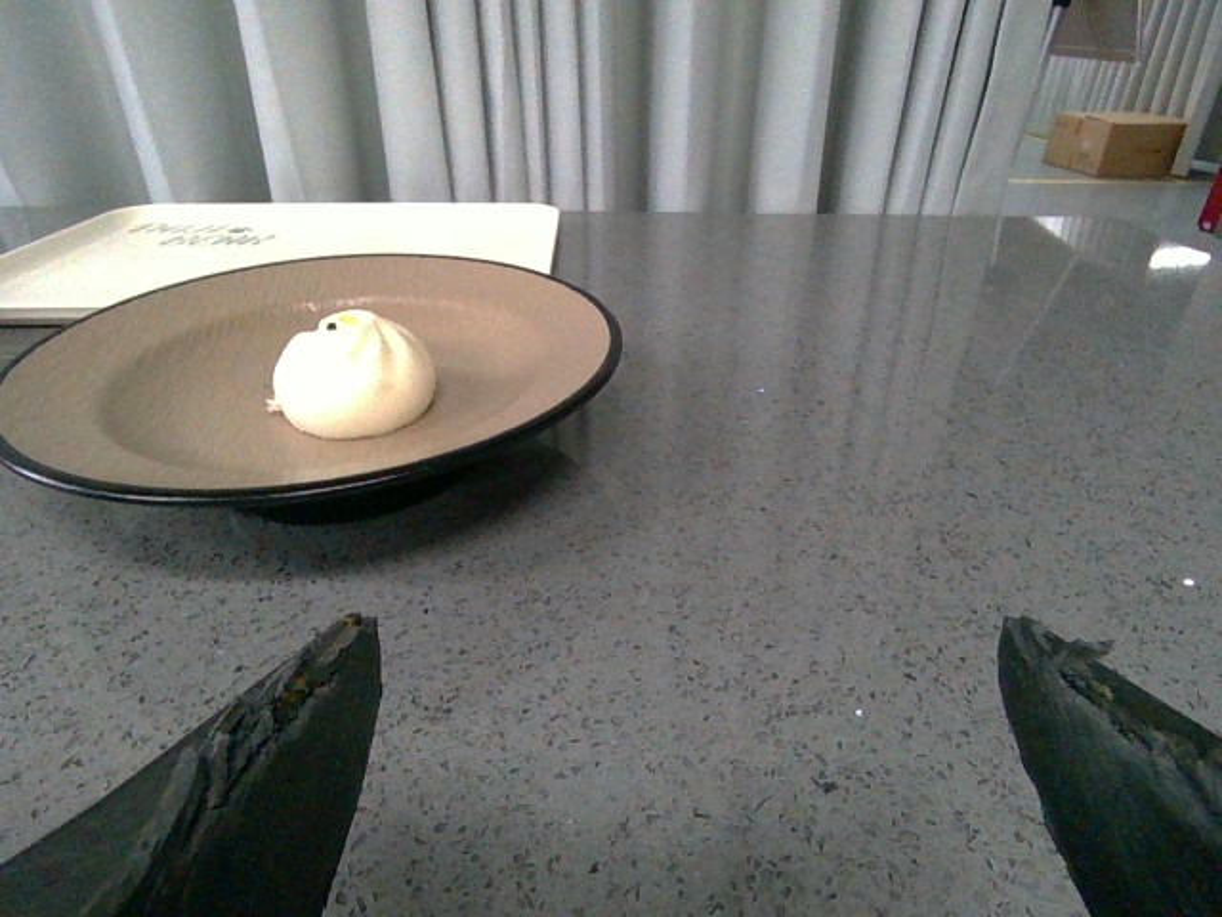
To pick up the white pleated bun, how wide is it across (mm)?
57 mm

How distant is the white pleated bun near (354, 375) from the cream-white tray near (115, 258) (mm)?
420 mm

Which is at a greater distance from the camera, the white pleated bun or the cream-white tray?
the cream-white tray

